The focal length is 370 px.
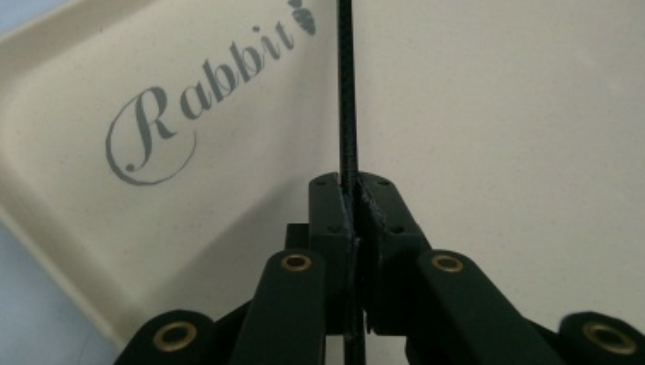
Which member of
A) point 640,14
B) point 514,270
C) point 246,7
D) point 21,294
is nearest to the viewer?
point 21,294

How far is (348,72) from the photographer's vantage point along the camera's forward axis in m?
0.112

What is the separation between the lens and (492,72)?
16.9 cm

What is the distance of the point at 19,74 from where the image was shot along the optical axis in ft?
0.410

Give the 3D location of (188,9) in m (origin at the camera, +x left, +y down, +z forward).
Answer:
(0.055, -0.072, 0.151)

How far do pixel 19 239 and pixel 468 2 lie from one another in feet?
0.673

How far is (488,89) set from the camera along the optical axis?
165mm

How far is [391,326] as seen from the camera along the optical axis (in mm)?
77

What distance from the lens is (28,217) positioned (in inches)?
4.23

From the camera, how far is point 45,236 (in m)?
0.107

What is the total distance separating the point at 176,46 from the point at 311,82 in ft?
0.180

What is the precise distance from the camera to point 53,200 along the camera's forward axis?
116mm

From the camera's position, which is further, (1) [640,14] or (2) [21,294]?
(1) [640,14]

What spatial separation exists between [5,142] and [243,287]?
0.091m

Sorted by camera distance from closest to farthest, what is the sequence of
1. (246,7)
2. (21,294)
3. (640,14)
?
(21,294), (246,7), (640,14)

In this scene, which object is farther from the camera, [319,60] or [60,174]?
[319,60]

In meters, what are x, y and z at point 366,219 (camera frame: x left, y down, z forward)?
(-0.010, 0.008, 0.085)

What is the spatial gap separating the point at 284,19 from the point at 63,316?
135mm

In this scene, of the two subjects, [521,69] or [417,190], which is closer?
[417,190]

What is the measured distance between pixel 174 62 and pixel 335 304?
0.115m

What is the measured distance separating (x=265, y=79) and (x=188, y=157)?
0.044 meters

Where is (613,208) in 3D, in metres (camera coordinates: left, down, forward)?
(-0.121, 0.011, 0.155)

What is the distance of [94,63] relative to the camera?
5.32 inches
